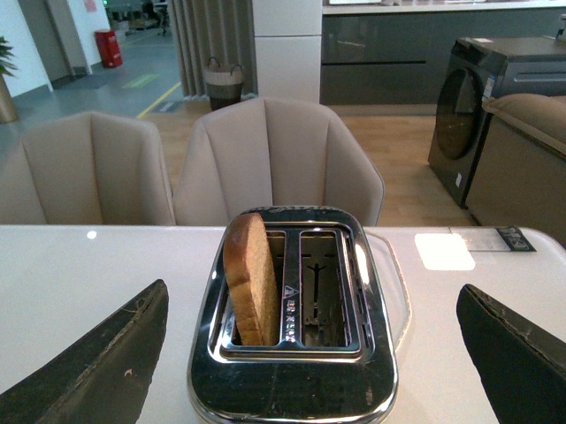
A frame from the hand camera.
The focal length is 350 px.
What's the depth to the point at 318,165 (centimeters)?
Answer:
89.0 cm
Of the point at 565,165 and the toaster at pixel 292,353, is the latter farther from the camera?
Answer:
No
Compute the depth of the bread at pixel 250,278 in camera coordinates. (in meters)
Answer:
0.273 m
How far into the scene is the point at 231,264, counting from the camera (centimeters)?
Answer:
27.0 cm
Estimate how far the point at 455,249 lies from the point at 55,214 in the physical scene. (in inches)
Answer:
36.0 in
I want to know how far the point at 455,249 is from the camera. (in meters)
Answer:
0.641 m
